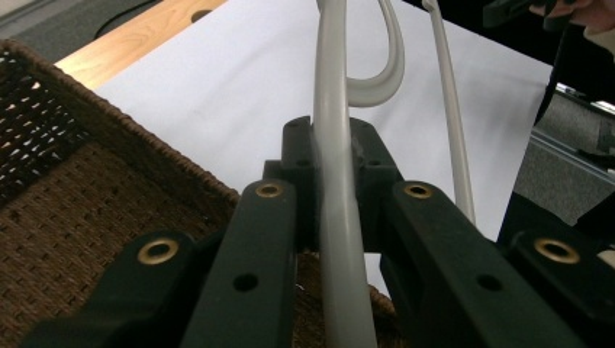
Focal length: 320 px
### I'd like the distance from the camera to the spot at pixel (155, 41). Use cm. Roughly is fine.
The spot at pixel (155, 41) sits about 47 cm away.

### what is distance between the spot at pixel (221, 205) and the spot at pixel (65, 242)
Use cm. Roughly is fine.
Around 18 cm, point to point.

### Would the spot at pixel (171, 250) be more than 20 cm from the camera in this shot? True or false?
False

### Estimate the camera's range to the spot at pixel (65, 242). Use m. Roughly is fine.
Roughly 0.29 m.

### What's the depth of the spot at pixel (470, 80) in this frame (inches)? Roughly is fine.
Roughly 19 in from the viewpoint.

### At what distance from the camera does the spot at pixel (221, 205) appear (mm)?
236 mm or so.

